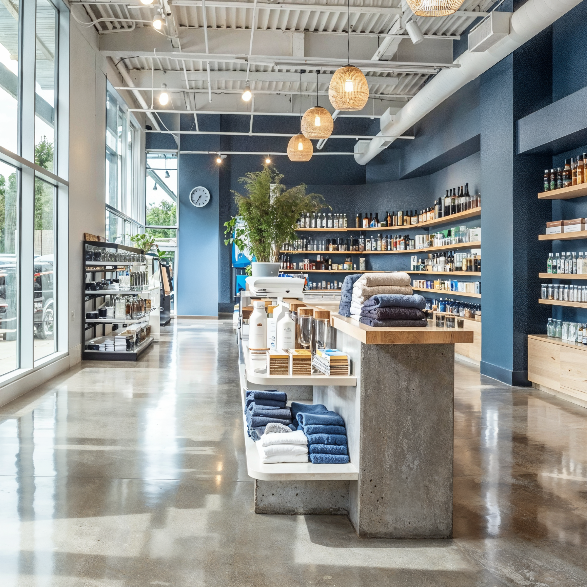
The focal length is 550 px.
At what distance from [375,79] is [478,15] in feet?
9.64

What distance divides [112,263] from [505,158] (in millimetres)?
5720

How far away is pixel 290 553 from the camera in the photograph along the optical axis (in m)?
2.43

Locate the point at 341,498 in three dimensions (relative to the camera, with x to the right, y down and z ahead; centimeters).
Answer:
(25, 107, 287)

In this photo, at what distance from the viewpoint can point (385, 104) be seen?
11.2m

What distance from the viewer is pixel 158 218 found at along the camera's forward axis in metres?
14.5

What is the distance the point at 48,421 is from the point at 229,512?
2.48 metres

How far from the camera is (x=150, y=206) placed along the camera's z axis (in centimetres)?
1436

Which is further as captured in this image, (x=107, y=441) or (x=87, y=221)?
(x=87, y=221)

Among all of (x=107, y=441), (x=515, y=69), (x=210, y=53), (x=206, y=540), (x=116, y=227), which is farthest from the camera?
(x=116, y=227)

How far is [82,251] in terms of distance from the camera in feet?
26.0

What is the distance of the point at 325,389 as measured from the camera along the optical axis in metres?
3.45

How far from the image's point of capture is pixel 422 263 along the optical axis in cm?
1006

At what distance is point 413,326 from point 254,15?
540cm

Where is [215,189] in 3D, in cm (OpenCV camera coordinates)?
(-201, -266, 1404)

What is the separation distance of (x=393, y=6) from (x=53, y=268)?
572cm

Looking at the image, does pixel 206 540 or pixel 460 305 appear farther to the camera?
pixel 460 305

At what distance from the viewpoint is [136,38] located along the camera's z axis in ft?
27.4

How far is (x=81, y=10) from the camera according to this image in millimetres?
7660

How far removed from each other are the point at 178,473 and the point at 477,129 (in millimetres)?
6141

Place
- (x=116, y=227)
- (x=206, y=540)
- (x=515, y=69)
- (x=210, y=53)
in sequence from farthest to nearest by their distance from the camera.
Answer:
(x=116, y=227) > (x=210, y=53) > (x=515, y=69) > (x=206, y=540)

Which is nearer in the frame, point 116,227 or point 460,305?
point 460,305

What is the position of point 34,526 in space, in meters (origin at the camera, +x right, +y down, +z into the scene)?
(-1.26, 1.14, 2.66)
